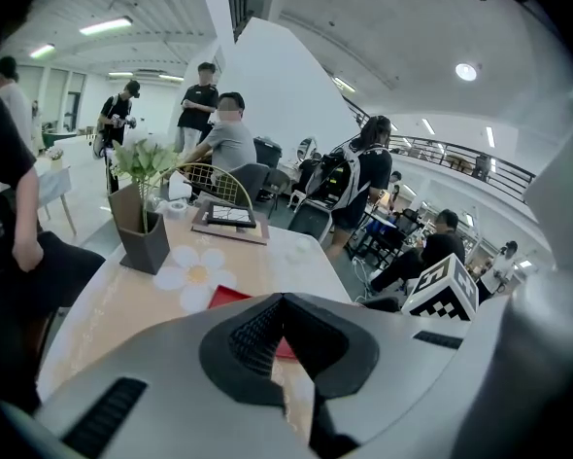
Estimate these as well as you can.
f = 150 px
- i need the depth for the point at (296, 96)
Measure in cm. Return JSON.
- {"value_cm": 239.0}
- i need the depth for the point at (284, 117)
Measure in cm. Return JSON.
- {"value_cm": 256.1}
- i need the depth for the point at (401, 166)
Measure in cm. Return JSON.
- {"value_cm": 410.6}
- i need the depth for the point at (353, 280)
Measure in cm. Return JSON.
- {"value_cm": 170.7}
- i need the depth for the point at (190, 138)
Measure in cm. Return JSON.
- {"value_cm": 153.8}
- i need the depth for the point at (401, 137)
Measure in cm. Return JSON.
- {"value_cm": 400.8}
